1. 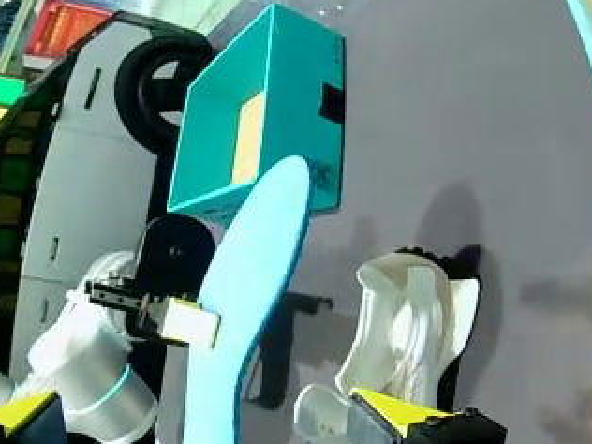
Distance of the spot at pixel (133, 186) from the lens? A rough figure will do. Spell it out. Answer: Two hundred sixty-two centimetres
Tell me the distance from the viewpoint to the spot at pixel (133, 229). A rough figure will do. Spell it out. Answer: Two hundred sixty centimetres
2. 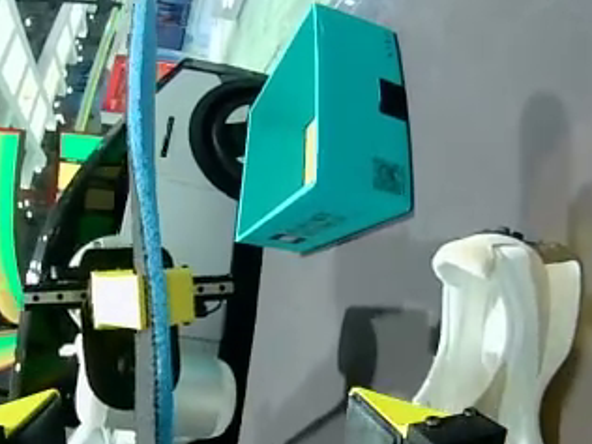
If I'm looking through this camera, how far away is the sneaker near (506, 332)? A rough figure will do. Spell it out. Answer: Twenty-two centimetres
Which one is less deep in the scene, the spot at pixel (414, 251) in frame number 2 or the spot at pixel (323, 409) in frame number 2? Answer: The spot at pixel (414, 251) in frame number 2
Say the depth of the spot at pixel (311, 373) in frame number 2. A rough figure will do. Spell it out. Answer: Sixty-six centimetres
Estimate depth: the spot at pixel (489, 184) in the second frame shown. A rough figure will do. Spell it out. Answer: Thirty-seven centimetres
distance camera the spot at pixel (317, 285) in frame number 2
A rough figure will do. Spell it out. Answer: Seventy-two centimetres
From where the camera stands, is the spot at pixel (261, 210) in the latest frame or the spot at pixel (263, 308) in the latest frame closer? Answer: The spot at pixel (261, 210) in the latest frame
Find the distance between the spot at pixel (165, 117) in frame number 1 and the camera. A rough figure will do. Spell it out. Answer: Two hundred eighty centimetres
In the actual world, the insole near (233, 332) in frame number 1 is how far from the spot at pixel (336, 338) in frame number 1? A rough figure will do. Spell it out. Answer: Thirty-three centimetres
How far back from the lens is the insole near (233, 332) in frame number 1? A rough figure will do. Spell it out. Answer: Twenty-one centimetres
